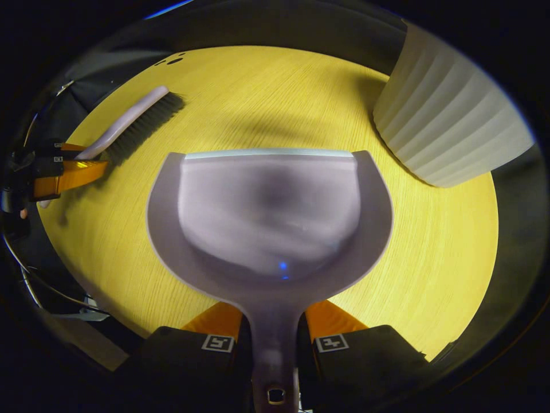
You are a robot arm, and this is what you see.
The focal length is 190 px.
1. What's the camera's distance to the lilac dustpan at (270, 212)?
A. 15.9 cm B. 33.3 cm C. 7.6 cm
A.
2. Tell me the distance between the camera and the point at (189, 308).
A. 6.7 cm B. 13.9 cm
B.
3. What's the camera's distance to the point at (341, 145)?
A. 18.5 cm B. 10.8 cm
A.
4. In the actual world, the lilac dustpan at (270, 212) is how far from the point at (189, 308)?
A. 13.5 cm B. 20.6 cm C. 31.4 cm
A.
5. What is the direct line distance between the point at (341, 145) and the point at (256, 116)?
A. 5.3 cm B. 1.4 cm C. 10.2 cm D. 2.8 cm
C.
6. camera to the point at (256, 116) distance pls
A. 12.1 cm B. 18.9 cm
B.
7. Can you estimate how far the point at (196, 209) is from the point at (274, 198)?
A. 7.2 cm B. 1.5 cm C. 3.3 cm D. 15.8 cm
A.
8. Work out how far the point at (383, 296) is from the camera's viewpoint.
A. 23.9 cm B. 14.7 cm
B.
